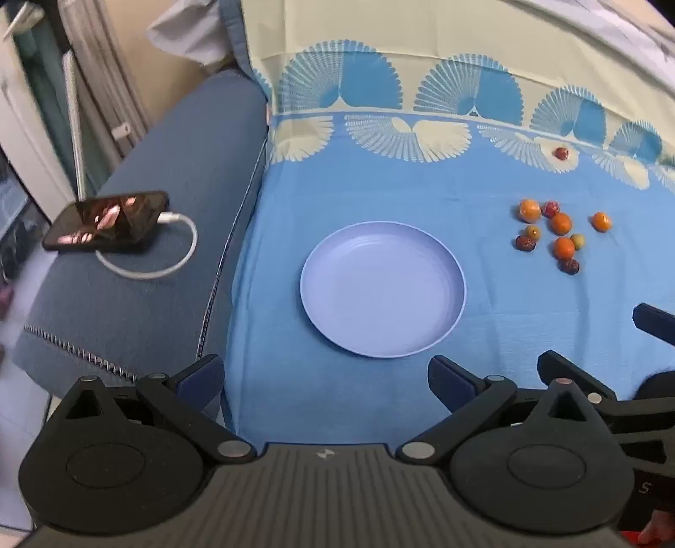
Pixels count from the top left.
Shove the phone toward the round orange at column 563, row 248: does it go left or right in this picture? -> Right.
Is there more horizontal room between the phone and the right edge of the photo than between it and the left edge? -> Yes.
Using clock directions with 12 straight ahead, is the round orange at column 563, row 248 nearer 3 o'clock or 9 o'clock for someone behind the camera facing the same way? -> 3 o'clock.
